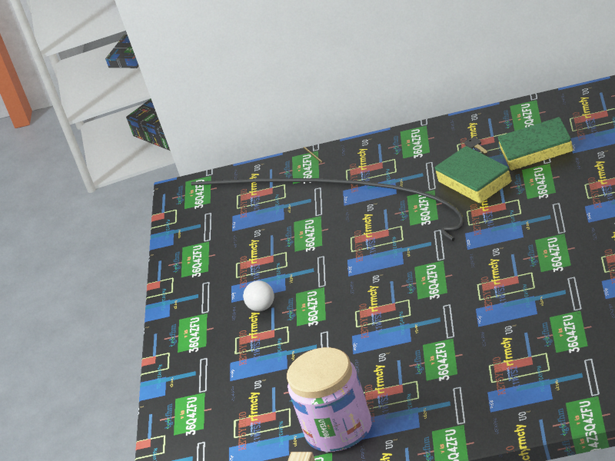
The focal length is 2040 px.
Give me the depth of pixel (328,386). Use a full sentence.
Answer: The camera is separated from pixel (328,386) by 2.53 m.
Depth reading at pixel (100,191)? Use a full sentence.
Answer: Pixel (100,191) has a depth from the camera of 4.45 m.
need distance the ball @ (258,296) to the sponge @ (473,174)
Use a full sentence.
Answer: A string stretched from the ball @ (258,296) to the sponge @ (473,174) would measure 0.37 m.
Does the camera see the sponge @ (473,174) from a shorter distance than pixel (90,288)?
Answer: Yes
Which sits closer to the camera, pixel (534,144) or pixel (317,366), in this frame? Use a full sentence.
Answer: Between pixel (534,144) and pixel (317,366), the one that comes first in depth is pixel (317,366).
